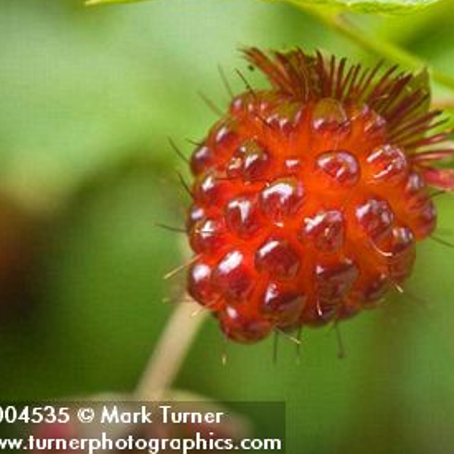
From the viewpoint of this photo, the red salmonberry fruit is 110 mm away.
To grasp the red salmonberry fruit, the gripper must open about 16 mm.
